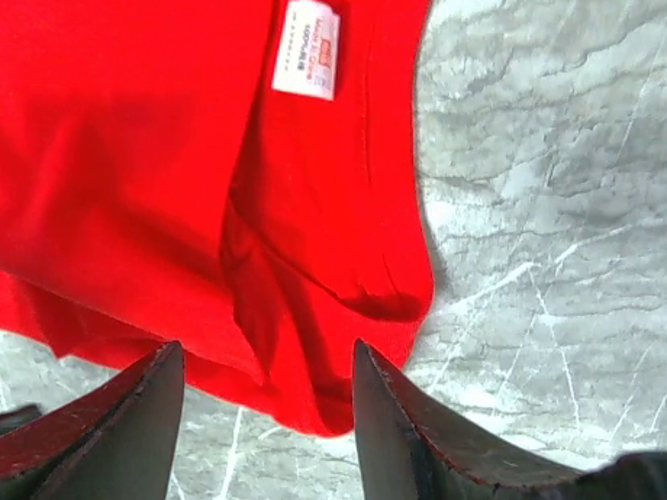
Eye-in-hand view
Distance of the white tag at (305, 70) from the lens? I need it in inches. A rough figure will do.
7 inches.
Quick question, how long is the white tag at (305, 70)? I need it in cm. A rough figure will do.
3 centimetres.
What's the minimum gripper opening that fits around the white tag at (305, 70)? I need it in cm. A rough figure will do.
2 centimetres.
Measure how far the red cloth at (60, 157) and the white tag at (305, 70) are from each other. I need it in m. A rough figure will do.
0.11 metres.
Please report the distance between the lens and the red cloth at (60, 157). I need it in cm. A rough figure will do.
22 centimetres.
